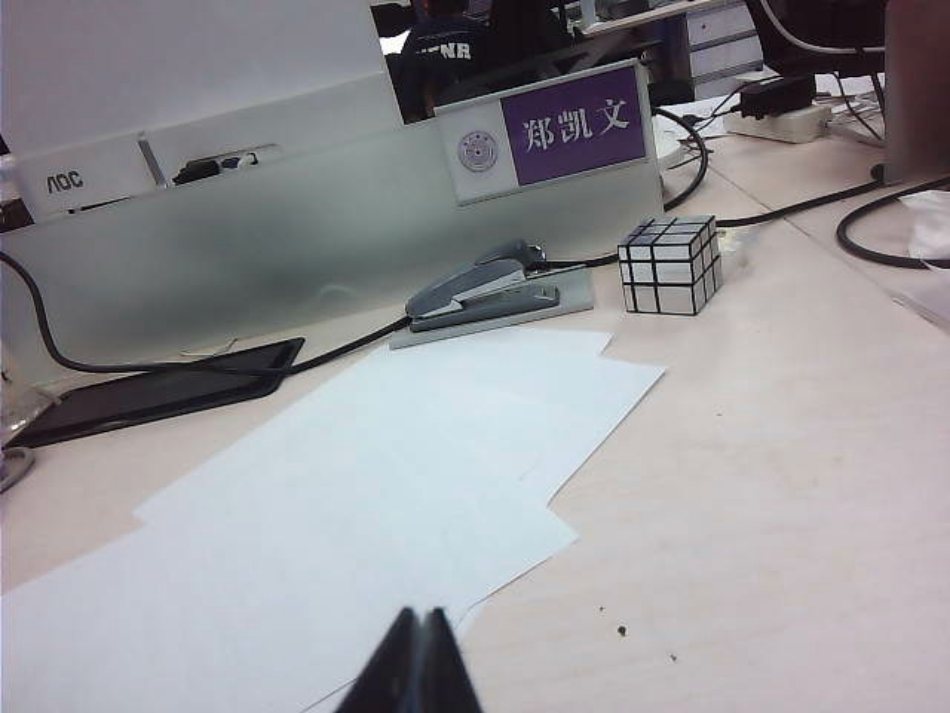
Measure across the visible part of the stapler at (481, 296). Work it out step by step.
Actual span ≈ 5.1 cm
Endpoints: (475, 260), (486, 318)
Span in pixels = √((486 − 475)² + (318 − 260)²) = 59 px
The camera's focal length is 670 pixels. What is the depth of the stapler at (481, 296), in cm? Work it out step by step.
Distance from the camera = focal length × actual span / span in pixels = 670 × 5.1 / 59 = 57.9 cm
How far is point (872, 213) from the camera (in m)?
0.59
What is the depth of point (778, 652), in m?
0.26
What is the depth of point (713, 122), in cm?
102.5
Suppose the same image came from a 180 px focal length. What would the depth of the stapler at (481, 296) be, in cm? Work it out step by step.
Distance from the camera = focal length × actual span / span in pixels = 180 × 5.1 / 59 = 15.6 cm
